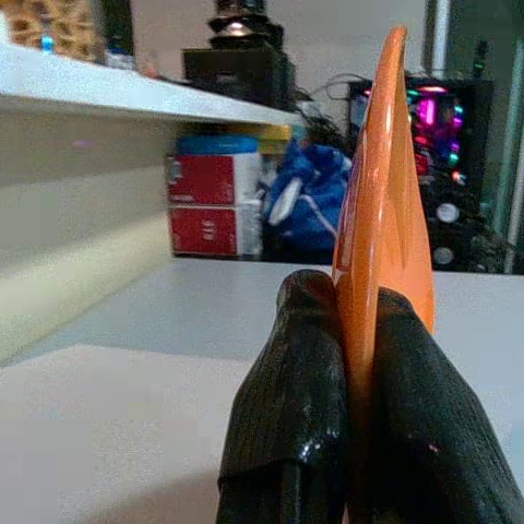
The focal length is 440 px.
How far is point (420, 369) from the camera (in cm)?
6.3
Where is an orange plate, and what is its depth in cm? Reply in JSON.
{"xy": [401, 262], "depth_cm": 17.4}
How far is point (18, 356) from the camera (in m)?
0.501
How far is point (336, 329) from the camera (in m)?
0.071
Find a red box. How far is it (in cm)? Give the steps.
Position in the image: (201, 179)
Edge pixels: (169, 179), (258, 179)
Apparent size = 258 − 169 = 89 px
Actual size ≈ 19.3 cm
Depth = focal length × actual size / apparent size = 440 × 19.3 / 89 = 95.4 cm
